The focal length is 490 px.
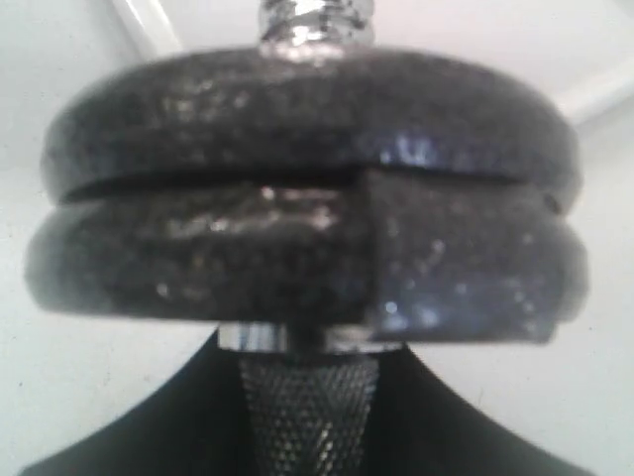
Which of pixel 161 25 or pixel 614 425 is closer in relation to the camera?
pixel 614 425

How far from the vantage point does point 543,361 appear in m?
0.18

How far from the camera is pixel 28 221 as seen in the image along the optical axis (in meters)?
0.19

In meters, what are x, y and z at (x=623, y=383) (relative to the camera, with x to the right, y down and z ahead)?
(0.110, 0.060, 0.176)

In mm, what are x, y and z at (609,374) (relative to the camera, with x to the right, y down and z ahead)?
(106, 57, 178)

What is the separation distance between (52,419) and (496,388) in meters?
0.15

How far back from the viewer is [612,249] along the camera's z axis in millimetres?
200

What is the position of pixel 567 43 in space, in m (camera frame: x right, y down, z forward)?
(0.129, -0.089, 0.253)

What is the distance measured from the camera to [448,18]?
0.832 ft

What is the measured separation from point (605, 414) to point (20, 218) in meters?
0.22

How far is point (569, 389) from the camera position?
0.575 ft

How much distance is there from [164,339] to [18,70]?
143mm

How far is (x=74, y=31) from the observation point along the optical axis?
23.4 cm

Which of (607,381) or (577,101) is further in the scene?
(577,101)

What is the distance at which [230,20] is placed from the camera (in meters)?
0.24

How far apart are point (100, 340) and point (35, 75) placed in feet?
0.42

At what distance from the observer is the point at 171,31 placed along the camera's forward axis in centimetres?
24.0

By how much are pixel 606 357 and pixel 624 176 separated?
0.274 feet

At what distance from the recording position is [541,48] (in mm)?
250

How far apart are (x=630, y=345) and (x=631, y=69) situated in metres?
0.15
